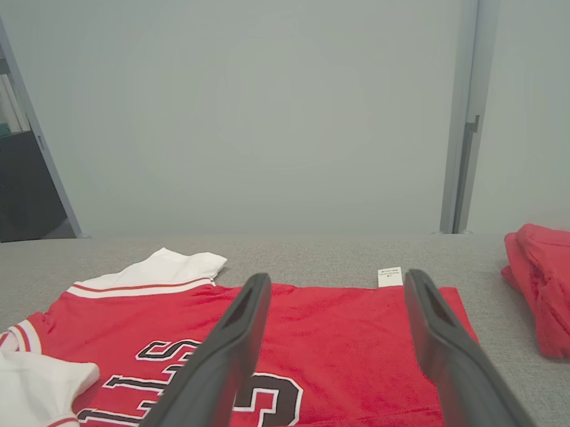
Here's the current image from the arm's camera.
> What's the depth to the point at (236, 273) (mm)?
Judging by eye, the point at (236, 273) is 405 mm from the camera.
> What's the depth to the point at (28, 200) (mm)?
Judging by eye, the point at (28, 200) is 1718 mm from the camera.
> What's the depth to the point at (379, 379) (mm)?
Judging by eye, the point at (379, 379) is 229 mm from the camera.
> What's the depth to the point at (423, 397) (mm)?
Judging by eye, the point at (423, 397) is 210 mm from the camera.
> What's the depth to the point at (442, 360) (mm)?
Judging by eye, the point at (442, 360) is 70 mm from the camera.
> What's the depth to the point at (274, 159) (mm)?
Judging by eye, the point at (274, 159) is 803 mm from the camera.
